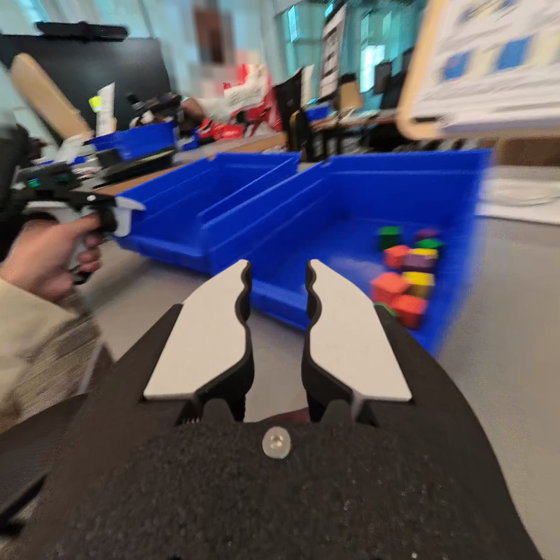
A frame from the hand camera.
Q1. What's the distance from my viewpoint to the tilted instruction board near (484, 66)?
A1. 0.295 m

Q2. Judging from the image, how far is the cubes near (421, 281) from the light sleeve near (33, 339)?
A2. 0.426 m

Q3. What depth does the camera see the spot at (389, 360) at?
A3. 0.071 m

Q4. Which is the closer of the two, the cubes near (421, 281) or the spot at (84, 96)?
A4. the cubes near (421, 281)

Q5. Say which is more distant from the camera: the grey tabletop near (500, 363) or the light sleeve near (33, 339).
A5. the light sleeve

